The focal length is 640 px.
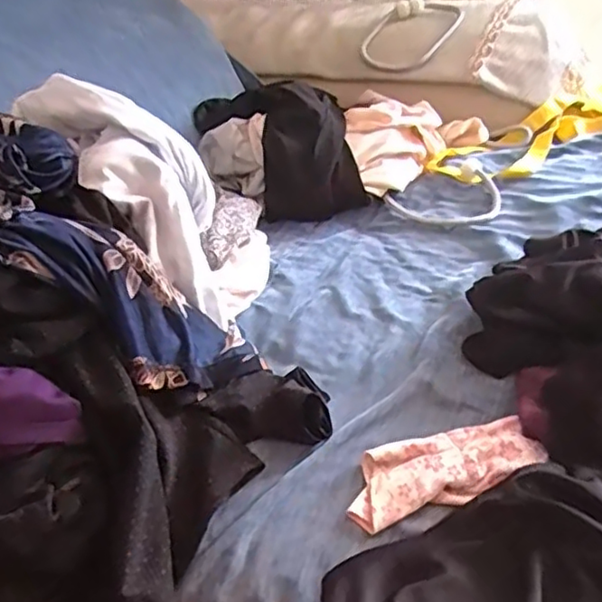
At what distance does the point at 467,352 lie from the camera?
23.03 inches

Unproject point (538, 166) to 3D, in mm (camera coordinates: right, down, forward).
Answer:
(311, -176, 838)

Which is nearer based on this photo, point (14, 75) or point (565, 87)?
point (14, 75)

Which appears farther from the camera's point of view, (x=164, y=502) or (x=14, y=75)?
(x=14, y=75)

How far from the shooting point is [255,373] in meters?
0.554

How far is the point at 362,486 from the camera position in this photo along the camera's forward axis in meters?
0.476

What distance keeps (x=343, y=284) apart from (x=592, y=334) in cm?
26.4

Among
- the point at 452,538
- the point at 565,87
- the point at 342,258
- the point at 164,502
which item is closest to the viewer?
the point at 452,538

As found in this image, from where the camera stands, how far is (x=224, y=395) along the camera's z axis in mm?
538

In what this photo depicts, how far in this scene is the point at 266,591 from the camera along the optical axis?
1.398 feet

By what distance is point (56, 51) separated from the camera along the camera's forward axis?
0.810 metres

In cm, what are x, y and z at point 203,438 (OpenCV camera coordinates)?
(-7.8, 11.0, 51.1)

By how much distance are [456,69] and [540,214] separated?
0.319m

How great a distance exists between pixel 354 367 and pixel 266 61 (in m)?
0.665

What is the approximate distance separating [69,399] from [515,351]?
365 mm

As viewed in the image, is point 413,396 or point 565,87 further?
point 565,87

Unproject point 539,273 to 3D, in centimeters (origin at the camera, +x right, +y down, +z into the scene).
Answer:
(21.2, -2.4, 56.8)

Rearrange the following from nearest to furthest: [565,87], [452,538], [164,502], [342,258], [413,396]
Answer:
[452,538] → [164,502] → [413,396] → [342,258] → [565,87]

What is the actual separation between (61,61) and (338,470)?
0.633 m

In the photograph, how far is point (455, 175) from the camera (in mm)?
848

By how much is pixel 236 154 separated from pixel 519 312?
1.449 feet

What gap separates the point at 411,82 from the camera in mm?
972

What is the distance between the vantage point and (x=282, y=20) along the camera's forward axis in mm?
1098
